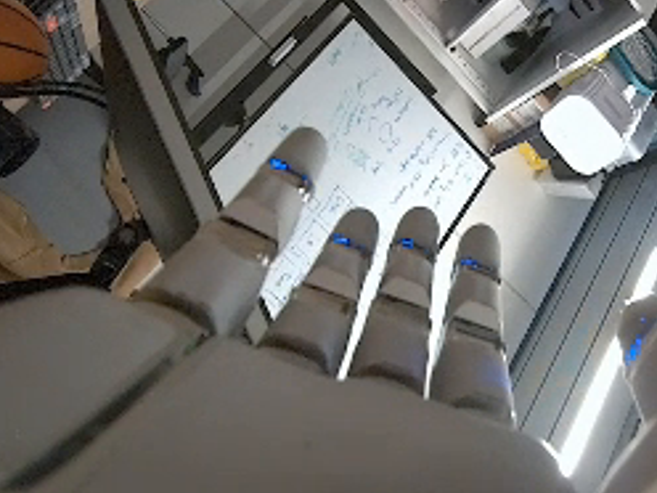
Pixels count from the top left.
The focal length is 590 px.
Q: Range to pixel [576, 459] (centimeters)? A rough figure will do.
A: 176 cm
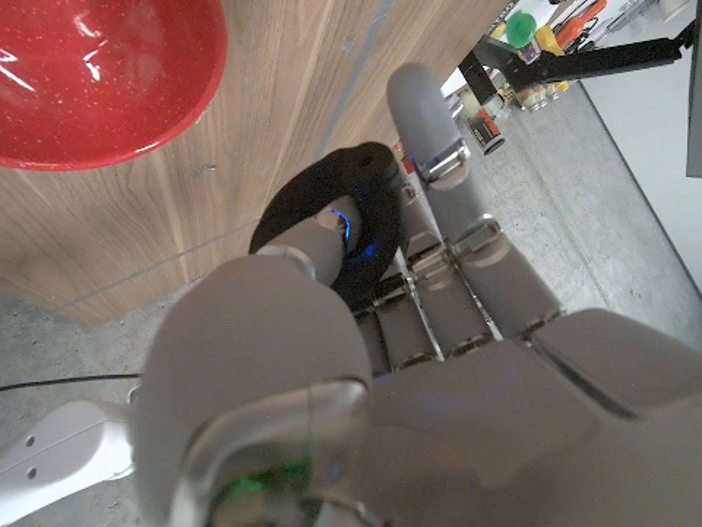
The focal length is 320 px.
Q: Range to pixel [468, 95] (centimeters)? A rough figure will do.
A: 115 cm
